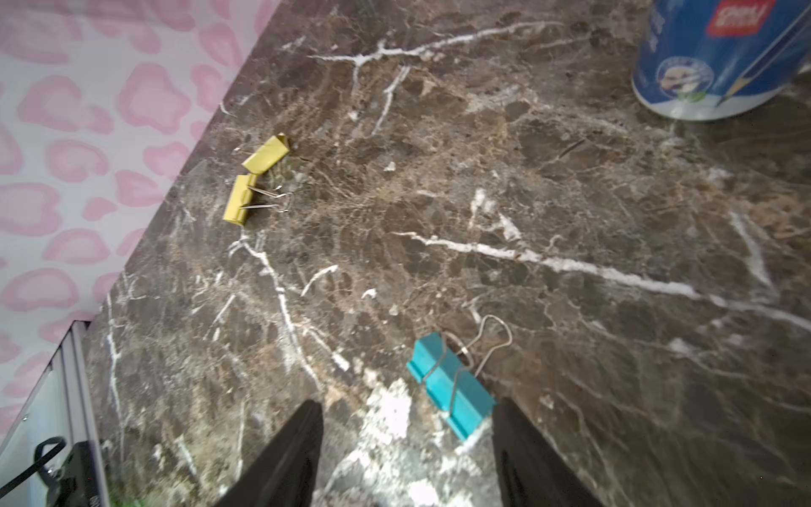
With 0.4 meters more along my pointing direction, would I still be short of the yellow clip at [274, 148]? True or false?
false
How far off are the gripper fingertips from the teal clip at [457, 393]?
about 0.072 meters
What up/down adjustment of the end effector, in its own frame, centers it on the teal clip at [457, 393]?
0.046 meters down
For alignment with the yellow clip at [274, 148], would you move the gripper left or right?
left
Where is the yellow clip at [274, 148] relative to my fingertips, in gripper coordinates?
0.143 meters left, then 0.046 meters up, then 0.263 meters forward
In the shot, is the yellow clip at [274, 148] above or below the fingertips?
above
